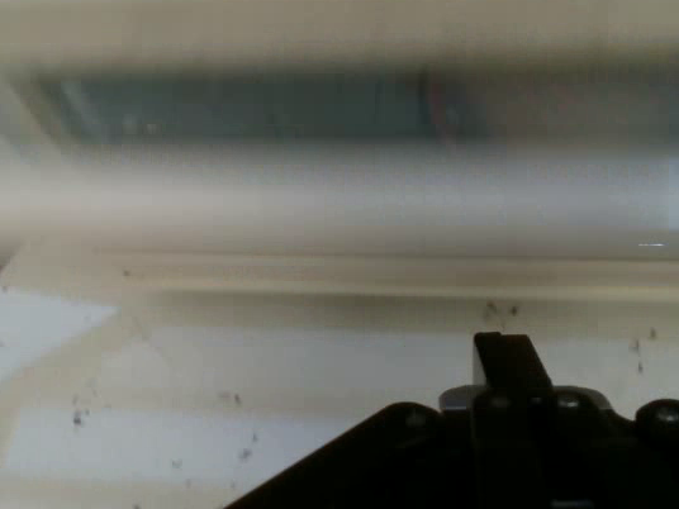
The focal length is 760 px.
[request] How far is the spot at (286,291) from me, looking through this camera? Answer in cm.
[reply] Around 42.8 cm.
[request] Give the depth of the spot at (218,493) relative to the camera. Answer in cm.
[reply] Around 37.3 cm.
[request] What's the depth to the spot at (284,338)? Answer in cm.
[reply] Around 41.3 cm.
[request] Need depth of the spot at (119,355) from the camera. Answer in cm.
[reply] Around 42.3 cm.
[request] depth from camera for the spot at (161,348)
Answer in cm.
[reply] Around 42.1 cm.
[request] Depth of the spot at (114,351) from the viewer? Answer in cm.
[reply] Around 42.5 cm.
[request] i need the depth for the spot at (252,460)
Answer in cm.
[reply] Around 37.9 cm.
